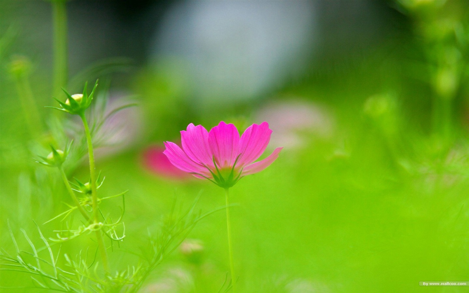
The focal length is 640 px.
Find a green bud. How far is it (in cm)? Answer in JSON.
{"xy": [76, 102], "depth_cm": 35.7}
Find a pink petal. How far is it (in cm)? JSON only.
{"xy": [182, 160], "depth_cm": 37.1}
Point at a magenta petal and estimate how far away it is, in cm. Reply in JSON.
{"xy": [224, 144], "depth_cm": 37.0}
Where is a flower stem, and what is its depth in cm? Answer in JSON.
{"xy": [93, 192], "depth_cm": 35.8}
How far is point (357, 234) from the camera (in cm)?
41.2
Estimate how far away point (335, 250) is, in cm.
42.9
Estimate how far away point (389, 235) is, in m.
0.40
